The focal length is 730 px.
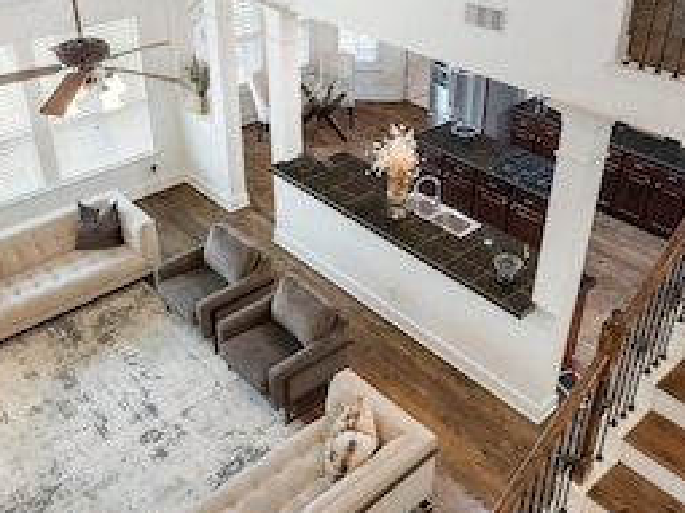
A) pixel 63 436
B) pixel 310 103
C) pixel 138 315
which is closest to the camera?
pixel 63 436

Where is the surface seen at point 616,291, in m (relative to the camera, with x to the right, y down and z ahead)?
(2.63, 0.30, 7.20)

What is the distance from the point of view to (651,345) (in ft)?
11.5

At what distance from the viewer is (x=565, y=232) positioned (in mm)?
5000

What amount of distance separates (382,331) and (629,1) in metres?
3.54

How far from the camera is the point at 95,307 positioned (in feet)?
22.8

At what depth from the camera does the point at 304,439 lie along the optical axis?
4.93m

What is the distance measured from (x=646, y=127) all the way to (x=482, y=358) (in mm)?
2455

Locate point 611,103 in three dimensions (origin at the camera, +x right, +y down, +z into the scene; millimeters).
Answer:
(1567, -917, 4251)

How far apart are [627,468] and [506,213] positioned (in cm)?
488

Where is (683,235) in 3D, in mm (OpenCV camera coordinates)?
(1410, -107, 3082)

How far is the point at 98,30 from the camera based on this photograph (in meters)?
7.54

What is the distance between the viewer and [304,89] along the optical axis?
1007 centimetres

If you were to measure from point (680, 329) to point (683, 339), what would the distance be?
0.16ft

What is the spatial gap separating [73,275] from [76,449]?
185 centimetres

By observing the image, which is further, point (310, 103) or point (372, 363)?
point (310, 103)

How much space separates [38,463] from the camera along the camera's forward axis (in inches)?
214

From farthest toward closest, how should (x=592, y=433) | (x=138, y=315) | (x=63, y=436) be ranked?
(x=138, y=315)
(x=63, y=436)
(x=592, y=433)

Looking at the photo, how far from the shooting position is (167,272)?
6655mm

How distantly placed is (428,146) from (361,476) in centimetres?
499

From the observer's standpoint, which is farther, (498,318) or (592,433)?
(498,318)

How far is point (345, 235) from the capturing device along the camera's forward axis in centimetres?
677

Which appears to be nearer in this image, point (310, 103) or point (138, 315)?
point (138, 315)
